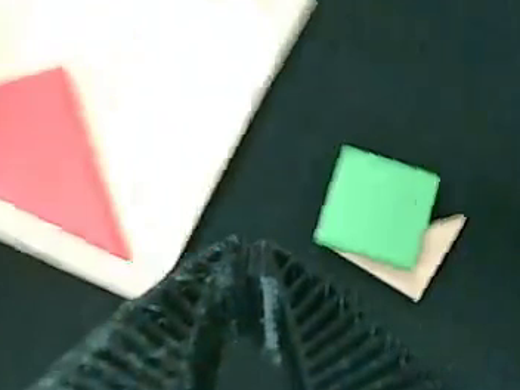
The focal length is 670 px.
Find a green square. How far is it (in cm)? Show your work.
Pixel: (378, 200)
Opposite edges: (326, 192), (428, 224)
Apparent size = √((428 - 326)² + (224 - 192)²) = 107 px
Real size ≈ 3.7 cm
Depth = focal length × real size / apparent size = 670 × 3.7 / 107 = 23.2 cm
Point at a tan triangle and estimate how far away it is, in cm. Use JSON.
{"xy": [411, 281], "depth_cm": 23.8}
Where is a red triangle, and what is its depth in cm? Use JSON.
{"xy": [14, 138], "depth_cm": 21.8}
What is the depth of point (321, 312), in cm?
10.8
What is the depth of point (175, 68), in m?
0.227
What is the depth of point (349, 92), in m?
0.237
